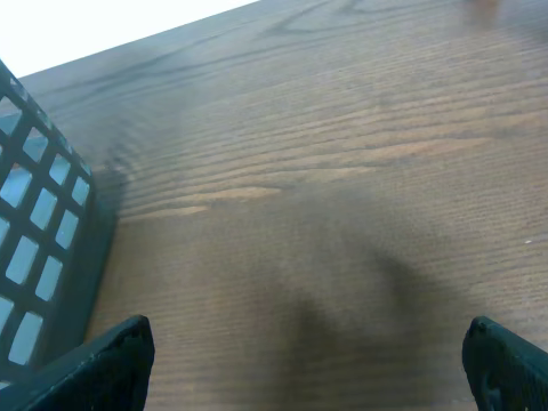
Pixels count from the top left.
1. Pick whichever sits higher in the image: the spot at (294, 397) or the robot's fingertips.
the robot's fingertips
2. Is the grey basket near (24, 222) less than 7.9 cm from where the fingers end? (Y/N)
N
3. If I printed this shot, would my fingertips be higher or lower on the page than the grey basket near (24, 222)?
lower
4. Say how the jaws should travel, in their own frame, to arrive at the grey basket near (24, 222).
left 15.7 cm, then down 2.7 cm, then forward 11.1 cm
